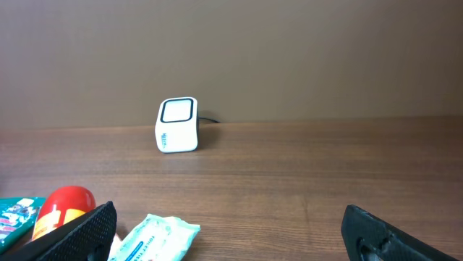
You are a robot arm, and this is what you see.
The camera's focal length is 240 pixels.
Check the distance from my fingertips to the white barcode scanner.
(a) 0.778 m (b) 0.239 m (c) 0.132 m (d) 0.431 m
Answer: (d)
